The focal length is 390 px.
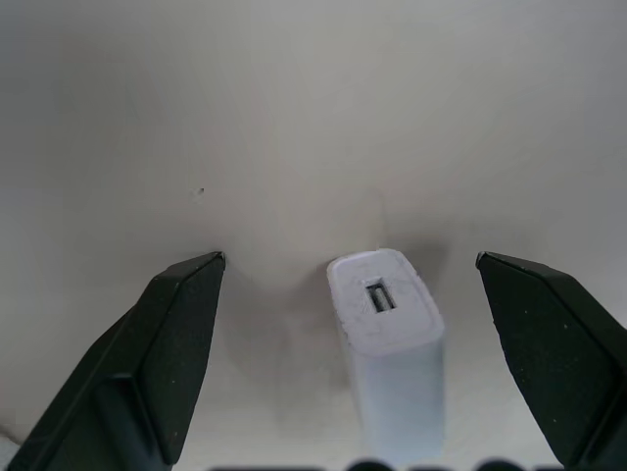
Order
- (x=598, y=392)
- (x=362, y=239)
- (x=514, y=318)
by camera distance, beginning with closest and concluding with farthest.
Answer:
(x=598, y=392) < (x=514, y=318) < (x=362, y=239)

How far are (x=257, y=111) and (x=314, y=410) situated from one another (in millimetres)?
106

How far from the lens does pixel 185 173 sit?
95 millimetres

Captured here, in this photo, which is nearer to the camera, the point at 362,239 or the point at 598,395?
the point at 598,395

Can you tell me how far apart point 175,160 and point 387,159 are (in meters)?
0.053

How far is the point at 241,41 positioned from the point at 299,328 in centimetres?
8.1

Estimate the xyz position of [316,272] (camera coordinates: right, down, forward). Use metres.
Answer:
(0.001, 0.010, 0.113)

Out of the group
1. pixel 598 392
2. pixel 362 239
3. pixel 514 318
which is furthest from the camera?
pixel 362 239

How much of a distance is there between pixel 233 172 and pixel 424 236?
5.7cm

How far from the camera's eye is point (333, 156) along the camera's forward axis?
0.321 ft

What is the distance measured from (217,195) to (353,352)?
0.167 feet

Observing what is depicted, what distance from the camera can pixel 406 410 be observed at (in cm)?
9.1

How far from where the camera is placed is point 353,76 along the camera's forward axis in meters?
0.089

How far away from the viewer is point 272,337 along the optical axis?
0.121m

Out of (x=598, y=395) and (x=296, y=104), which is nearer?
(x=598, y=395)

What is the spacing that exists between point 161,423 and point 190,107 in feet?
0.214

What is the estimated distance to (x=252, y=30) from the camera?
0.268 feet

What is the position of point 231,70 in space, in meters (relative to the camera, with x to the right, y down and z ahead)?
(-0.018, -0.037, 0.085)

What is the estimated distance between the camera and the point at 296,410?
5.44 inches

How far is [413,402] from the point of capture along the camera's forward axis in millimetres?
90

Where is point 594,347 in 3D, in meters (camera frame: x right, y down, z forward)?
(0.046, 0.018, 0.063)

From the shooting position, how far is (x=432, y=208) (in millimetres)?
108

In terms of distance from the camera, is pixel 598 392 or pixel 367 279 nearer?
pixel 598 392
